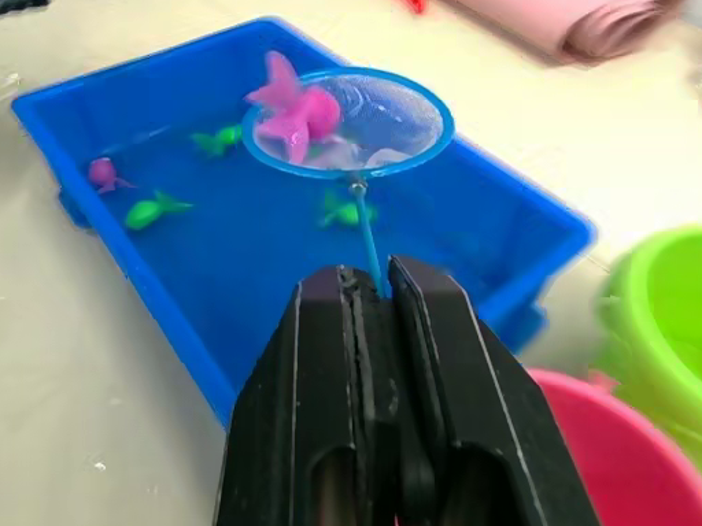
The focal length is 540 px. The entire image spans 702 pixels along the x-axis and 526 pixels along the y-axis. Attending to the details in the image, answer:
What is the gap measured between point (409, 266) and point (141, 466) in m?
0.244

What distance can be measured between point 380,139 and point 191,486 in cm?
19.2

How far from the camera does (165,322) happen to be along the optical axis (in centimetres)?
24.3

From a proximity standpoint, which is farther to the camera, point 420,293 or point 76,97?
point 76,97

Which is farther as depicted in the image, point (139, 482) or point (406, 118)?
point (139, 482)

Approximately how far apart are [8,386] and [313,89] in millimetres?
241

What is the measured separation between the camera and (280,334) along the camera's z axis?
0.070 meters

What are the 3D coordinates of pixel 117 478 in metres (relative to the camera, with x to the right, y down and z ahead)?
(-0.115, 0.106, 0.267)

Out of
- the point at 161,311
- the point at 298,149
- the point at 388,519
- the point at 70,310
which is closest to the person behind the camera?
the point at 388,519

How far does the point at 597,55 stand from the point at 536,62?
0.059 meters

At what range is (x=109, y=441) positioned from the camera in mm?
280

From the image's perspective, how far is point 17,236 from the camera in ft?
1.224

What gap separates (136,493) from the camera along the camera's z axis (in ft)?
0.861

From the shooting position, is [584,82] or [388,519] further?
[584,82]

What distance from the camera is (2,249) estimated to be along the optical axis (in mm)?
365

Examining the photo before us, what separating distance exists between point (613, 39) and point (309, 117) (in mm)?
468

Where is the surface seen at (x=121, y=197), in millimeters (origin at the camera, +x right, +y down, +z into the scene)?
(-162, -46, 378)

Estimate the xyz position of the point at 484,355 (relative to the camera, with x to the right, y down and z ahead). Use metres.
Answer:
(0.016, 0.011, 0.065)

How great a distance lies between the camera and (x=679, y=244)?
24.5 centimetres

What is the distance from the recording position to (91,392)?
0.298 m

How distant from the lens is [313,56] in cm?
38.7

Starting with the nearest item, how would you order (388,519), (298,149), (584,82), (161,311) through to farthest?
1. (388,519)
2. (298,149)
3. (161,311)
4. (584,82)

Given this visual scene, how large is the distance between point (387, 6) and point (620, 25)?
262 mm
